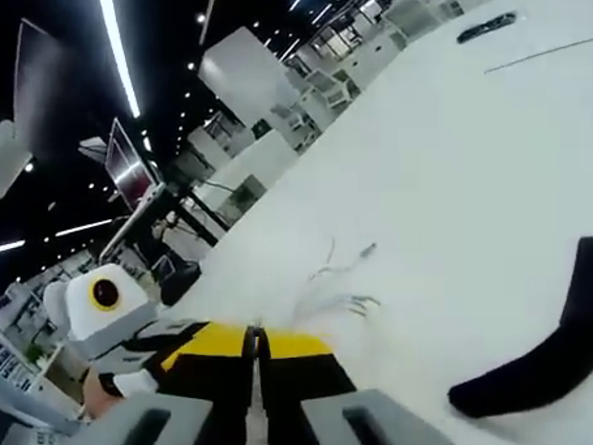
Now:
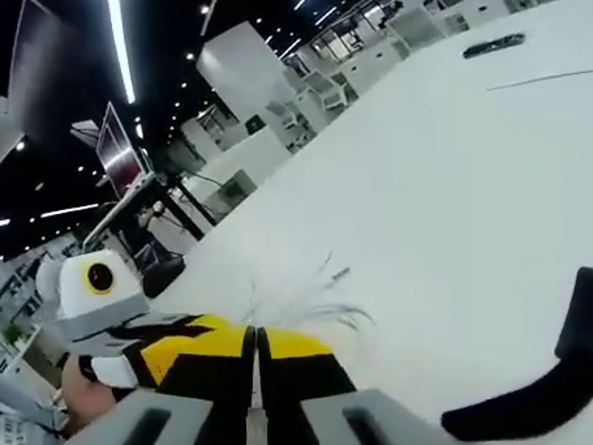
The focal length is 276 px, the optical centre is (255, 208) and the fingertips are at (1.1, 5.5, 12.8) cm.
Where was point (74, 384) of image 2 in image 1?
[94, 397]
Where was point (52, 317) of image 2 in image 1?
[66, 336]
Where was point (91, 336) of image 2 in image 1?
[108, 351]
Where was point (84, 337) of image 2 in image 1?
[101, 353]
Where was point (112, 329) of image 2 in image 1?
[126, 342]
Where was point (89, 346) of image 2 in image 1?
[108, 362]
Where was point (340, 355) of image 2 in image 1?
[342, 353]
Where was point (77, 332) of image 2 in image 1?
[91, 349]
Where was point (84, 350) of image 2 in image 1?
[105, 367]
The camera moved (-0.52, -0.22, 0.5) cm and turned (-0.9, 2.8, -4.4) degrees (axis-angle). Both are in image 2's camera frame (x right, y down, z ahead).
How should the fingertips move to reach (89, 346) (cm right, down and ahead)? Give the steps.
Same point in image 1: (108, 362)
Lens distortion: too large to triangulate
Depth ~ 14.8 cm
Right of the camera ~ -11.5 cm
Down from the camera ~ 9.6 cm
Offset = (right, down, depth) - fingertips = (-11.5, 9.6, 14.8) - (1.1, 5.5, 12.8) = (-12.6, 4.1, 2.0) cm
Between the fingers? no
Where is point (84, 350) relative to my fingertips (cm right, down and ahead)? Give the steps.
Same point in image 1: (105, 367)
Lens distortion: too large to triangulate
Depth ~ 14.3 cm
Right of the camera ~ -11.7 cm
Down from the camera ~ 9.7 cm
Offset = (right, down, depth) - fingertips = (-11.7, 9.7, 14.3) - (1.1, 5.5, 12.8) = (-12.8, 4.2, 1.5) cm
Between the fingers? no
